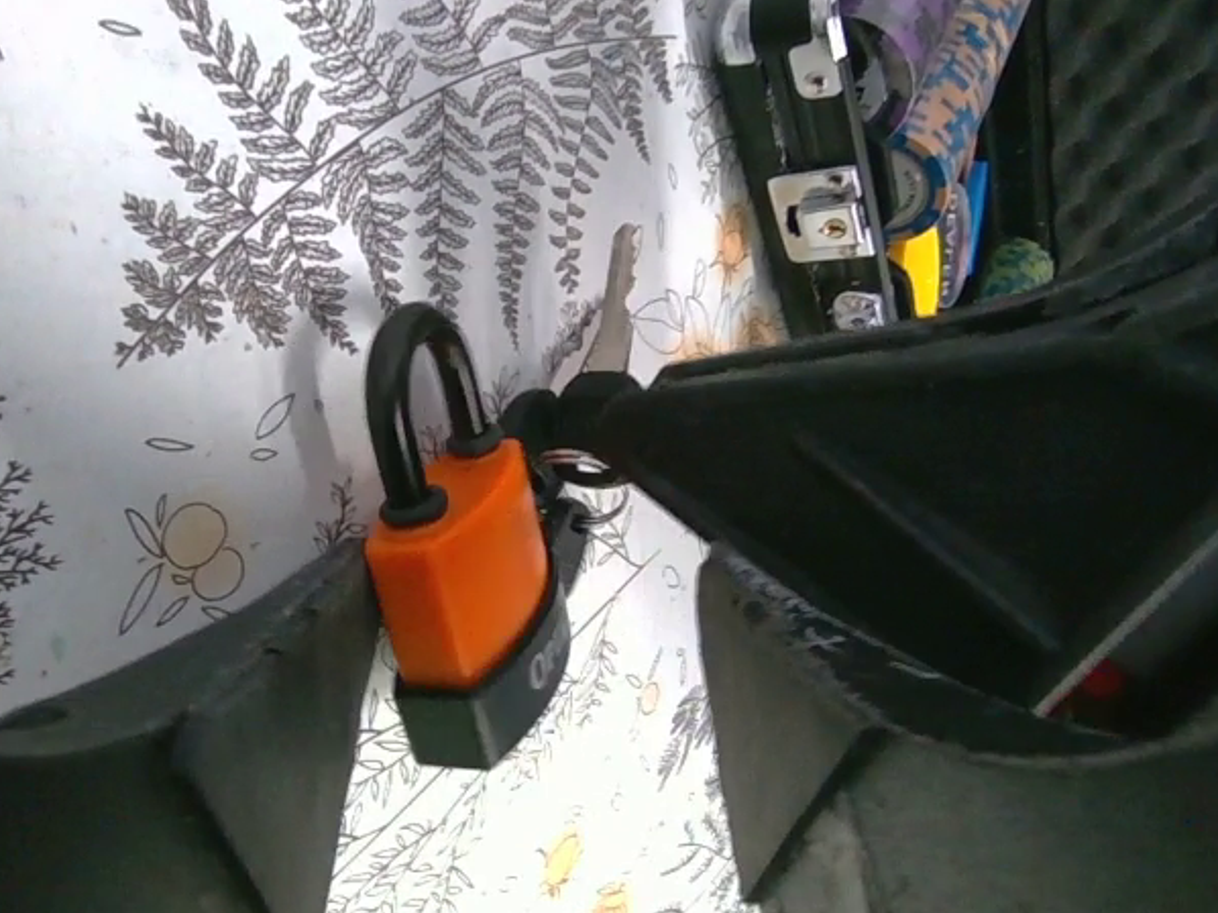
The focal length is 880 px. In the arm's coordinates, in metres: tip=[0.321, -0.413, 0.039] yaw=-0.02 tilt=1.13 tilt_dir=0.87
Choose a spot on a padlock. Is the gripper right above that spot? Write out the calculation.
Padlock: at (459, 557)
Going straight down, the gripper lands at: (531, 559)
Offset right in the image ~ -0.019 m
Offset up in the image ~ 0.004 m
Image right, in the arm's axes = (cos(yaw), sin(yaw)) = (cos(-0.02), sin(-0.02)) = (1.000, -0.020)
Image up, in the arm's axes = (-sin(yaw), cos(yaw)) = (0.020, 1.000)
Move = offset right * image right + offset up * image up = -0.019 * (1.000, -0.020) + 0.004 * (0.020, 1.000) = (-0.019, 0.004) m
Goal = tip + move = (0.321, -0.413) + (-0.019, 0.004) = (0.302, -0.409) m
Distance to move = sqrt((-0.019)**2 + 0.004**2) = 0.019 m
Lined up (within 0.02 m)? 0.019 < 0.02, so yes
